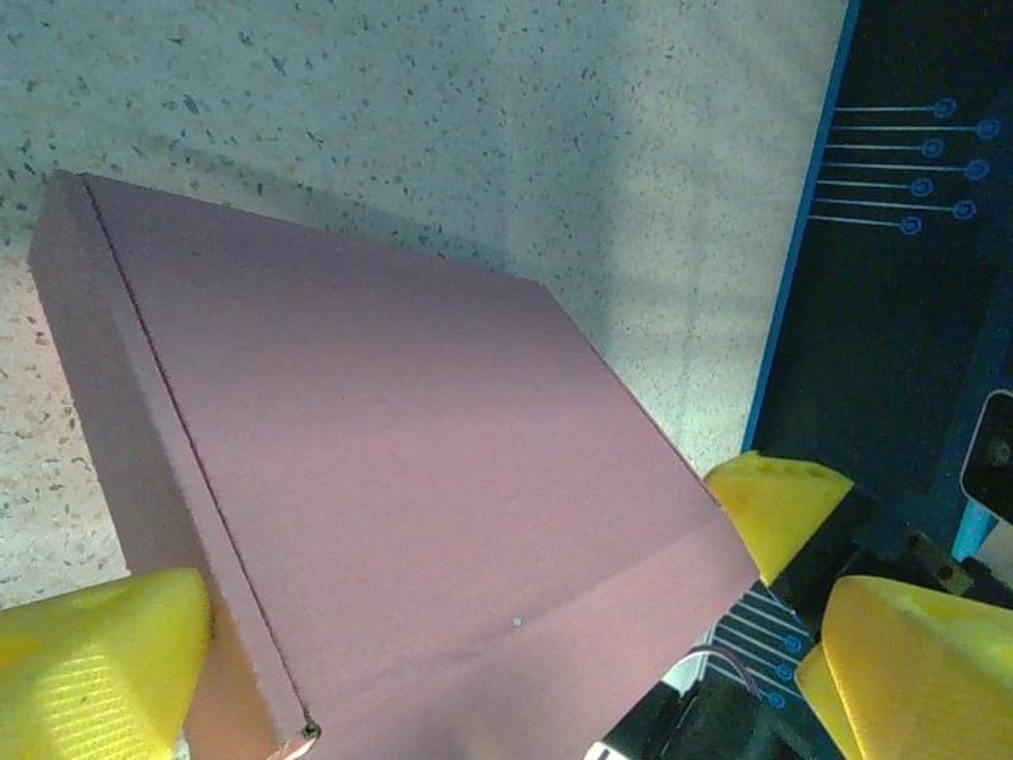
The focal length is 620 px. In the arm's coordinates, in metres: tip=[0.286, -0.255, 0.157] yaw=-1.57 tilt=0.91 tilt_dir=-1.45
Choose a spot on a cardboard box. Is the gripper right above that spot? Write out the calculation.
Cardboard box: at (459, 553)
Where the gripper would land: (371, 524)
Gap right in the picture: about 0.014 m
Gap up in the picture: about -0.011 m
Picture right, in the arm's axes = (cos(yaw), sin(yaw)) = (cos(-1.57), sin(-1.57)) = (0.001, -1.000)
Picture up, in the arm's axes = (-sin(yaw), cos(yaw)) = (1.000, 0.001)
Move = gap right * picture right + gap up * picture up = 0.014 * (0.001, -1.000) + (-0.011) * (1.000, 0.001) = (-0.011, -0.014) m
Target = tip + move = (0.286, -0.255) + (-0.011, -0.014) = (0.275, -0.269) m
Length of the move = sqrt((-0.011)^2 + (-0.014)^2) = 0.018 m
Lined up (within 0.02 m)? 0.018 < 0.02, so yes
